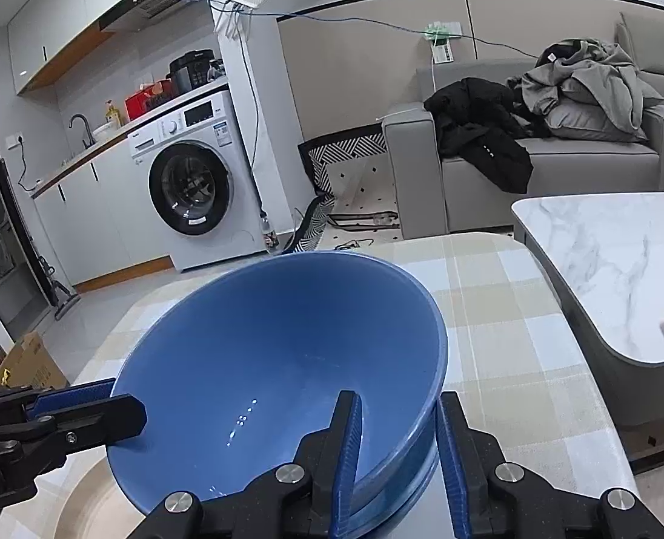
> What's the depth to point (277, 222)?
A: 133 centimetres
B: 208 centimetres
B
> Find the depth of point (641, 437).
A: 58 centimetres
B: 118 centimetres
A
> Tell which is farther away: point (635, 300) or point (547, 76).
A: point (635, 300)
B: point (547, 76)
B
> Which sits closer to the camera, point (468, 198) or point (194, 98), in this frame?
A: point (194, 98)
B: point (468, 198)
B
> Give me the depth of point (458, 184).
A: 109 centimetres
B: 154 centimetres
B
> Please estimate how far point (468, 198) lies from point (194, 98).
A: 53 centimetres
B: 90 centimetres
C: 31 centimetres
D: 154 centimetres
D
